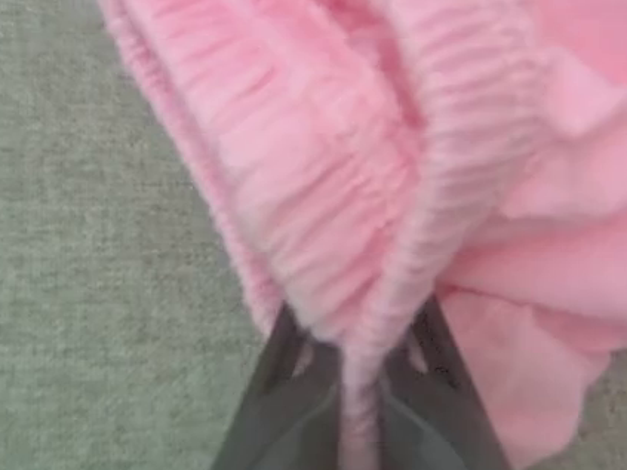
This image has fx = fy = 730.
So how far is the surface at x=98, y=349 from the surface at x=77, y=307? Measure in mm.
7 mm
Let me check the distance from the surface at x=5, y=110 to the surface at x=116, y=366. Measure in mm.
46 mm
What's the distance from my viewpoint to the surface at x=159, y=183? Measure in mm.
118 mm
